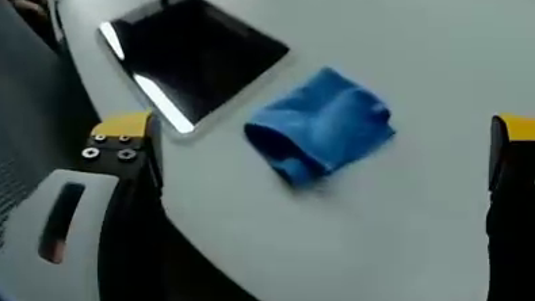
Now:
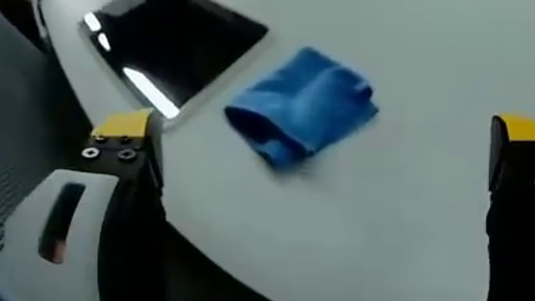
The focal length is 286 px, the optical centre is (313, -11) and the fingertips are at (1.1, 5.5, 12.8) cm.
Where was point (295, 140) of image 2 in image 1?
[314, 158]
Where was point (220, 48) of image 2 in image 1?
[232, 60]
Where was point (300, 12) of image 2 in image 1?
[319, 31]
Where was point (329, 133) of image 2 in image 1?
[349, 153]
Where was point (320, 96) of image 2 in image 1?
[340, 116]
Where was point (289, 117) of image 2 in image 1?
[309, 136]
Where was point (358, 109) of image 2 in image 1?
[376, 130]
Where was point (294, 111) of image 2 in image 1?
[314, 130]
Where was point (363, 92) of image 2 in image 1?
[381, 114]
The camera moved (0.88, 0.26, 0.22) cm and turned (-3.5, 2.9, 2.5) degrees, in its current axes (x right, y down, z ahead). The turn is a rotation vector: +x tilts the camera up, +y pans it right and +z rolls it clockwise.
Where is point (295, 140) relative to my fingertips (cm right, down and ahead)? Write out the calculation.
In image 1: (314, 158)
Lens distortion: too large to triangulate
Estimated depth: about 16.8 cm
Right of the camera: about -1.2 cm
Down from the camera: about 9.9 cm
From the fingertips = (right, down, depth) - fingertips = (-1.2, 9.9, 16.8) - (1.1, 5.5, 12.8) = (-2.3, 4.4, 4.0) cm
Between the fingers? no
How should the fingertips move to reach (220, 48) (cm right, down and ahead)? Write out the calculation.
In image 1: (232, 60)
Lens distortion: small
With the camera's turn undone = (232, 60) rotated by (3.5, -2.9, -2.5) degrees = (220, 46)
Disparity in y = 46 - 48 = -2 px, too small to triangulate
Estimated depth: about 27.7 cm
Right of the camera: about -9.6 cm
Down from the camera: about 6.0 cm
From the fingertips = (right, down, depth) - fingertips = (-9.6, 6.0, 27.7) - (1.1, 5.5, 12.8) = (-10.7, 0.5, 14.9) cm
Between the fingers? no
